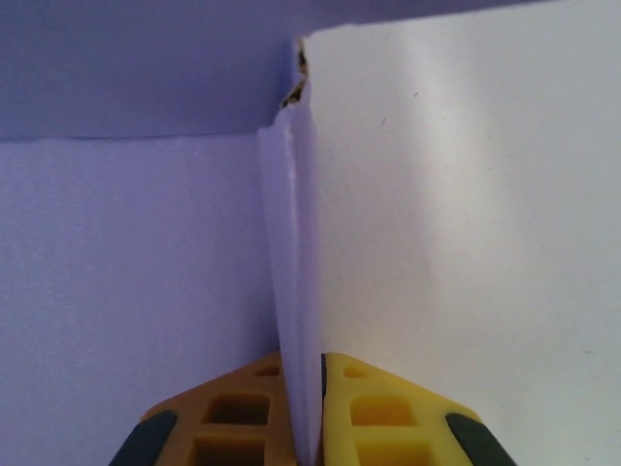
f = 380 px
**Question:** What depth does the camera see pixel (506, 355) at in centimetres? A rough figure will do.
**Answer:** ~10 cm

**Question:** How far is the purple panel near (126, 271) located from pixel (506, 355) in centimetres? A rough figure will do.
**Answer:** ~10 cm

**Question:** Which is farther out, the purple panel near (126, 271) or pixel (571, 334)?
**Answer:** Pixel (571, 334)

